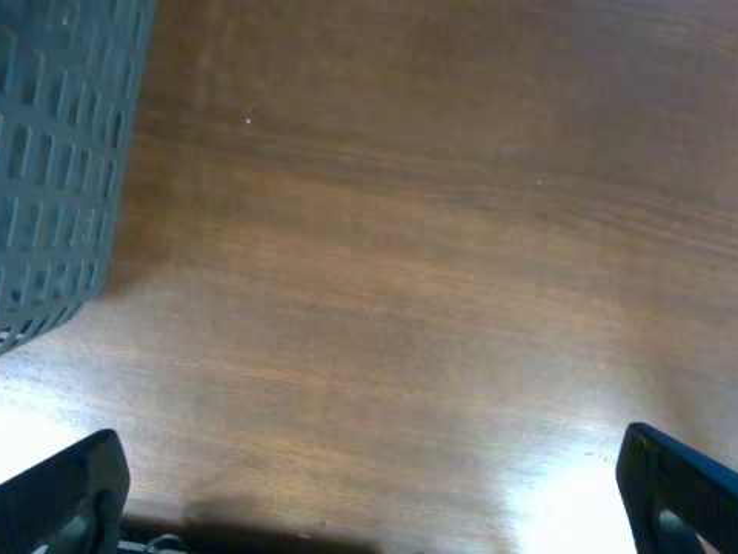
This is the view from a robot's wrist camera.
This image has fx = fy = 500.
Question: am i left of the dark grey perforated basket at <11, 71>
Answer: No

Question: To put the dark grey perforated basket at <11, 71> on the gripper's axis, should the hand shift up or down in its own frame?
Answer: Up

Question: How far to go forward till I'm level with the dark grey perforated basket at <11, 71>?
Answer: 17.4 cm

